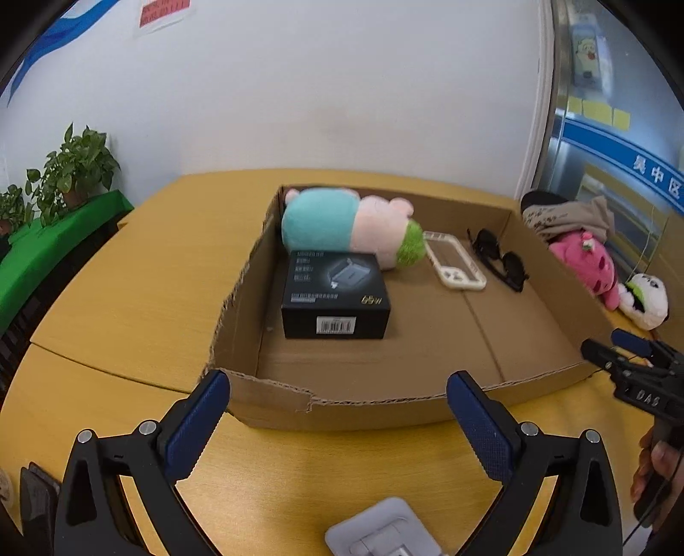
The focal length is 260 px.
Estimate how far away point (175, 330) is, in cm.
25.5
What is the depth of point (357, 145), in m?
0.75
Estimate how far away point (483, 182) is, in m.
0.82
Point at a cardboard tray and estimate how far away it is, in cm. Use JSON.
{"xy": [516, 342], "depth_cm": 27.0}
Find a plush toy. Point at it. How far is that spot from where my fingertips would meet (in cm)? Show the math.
Where the fingertips would meet: at (338, 362), depth ≈ 13.1 cm
Plush toy: at (321, 219), depth ≈ 28.9 cm
Ahead = object depth − fingertip depth = 28.9 − 13.1 = 15.8 cm
Right of the fingertips ≈ -1.9 cm
Down from the fingertips ≈ -12.0 cm
Distance = √(ahead² + right² + down²) = √(15.8² + (-1.9)² + (-12.0)²) = 19.9 cm
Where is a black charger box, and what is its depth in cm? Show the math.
Pixel: (336, 294)
Edge pixels: (283, 294), (387, 294)
Apparent size = 387 − 283 = 104 px
Real size ≈ 9.7 cm
Distance from the camera = focal length × real size / apparent size = 260 × 9.7 / 104 = 24.2 cm
